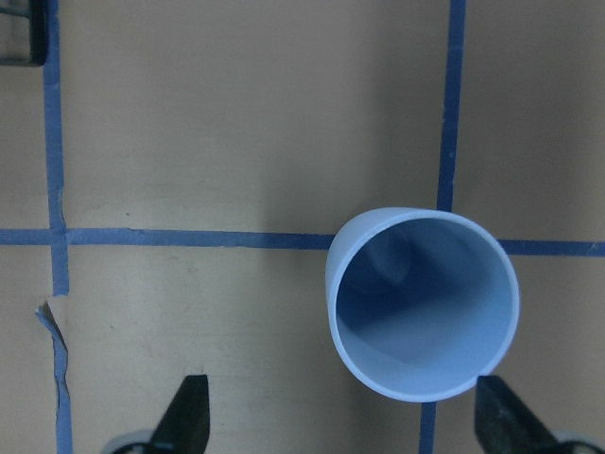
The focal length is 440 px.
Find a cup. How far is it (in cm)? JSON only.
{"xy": [423, 288], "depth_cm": 26.3}
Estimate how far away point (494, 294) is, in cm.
19.9
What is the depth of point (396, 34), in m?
0.265
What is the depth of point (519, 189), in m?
0.281
